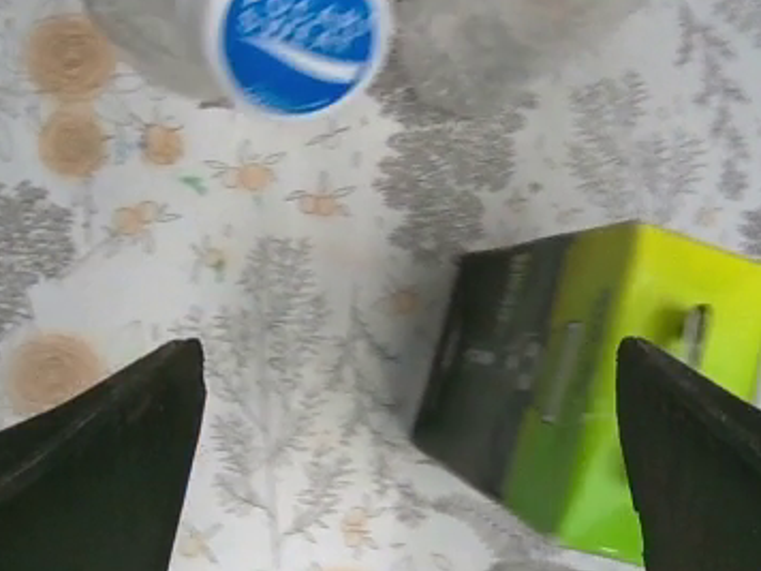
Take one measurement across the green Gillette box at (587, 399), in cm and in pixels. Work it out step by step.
True size ~ 9.3 cm
Edge pixels: (551, 533), (635, 226)
Size in pixels = sqrt((635 - 551)**2 + (533 - 226)**2) = 318 px
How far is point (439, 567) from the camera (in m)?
0.411
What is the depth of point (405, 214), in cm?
41.8
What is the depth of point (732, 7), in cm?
47.2
